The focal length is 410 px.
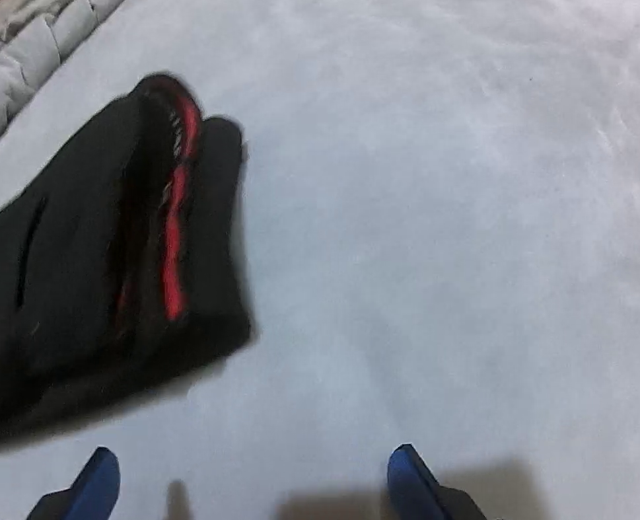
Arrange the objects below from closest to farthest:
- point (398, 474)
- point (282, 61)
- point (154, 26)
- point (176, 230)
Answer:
point (398, 474) < point (176, 230) < point (282, 61) < point (154, 26)

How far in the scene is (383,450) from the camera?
123 mm

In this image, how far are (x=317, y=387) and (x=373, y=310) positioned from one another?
37mm

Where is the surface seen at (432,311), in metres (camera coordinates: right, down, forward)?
(0.043, 0.018, 0.148)

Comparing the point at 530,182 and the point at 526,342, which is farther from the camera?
the point at 530,182

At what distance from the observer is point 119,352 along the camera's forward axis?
0.13 meters

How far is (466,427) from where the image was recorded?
0.390 feet

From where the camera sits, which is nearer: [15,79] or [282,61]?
[282,61]

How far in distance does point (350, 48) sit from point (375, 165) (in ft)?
0.46

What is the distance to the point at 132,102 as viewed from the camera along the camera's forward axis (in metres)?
0.18

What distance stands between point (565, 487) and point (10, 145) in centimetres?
75.6

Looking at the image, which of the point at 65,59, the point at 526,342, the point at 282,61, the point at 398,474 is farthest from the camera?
the point at 65,59

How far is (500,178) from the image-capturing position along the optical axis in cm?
17.3

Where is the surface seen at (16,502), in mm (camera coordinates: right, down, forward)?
(-168, 130, 148)

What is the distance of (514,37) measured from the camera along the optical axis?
9.12 inches

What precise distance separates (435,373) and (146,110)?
0.554 ft

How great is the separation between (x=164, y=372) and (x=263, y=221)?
0.09m

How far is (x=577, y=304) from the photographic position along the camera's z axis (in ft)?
0.43

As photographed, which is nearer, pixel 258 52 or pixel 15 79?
pixel 258 52

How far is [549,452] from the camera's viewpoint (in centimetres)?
10.6

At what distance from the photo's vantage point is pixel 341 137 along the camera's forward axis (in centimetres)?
22.3

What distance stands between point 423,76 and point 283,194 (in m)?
0.12

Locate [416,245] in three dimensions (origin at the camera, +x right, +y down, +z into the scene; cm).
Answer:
(4.0, -0.7, 16.7)
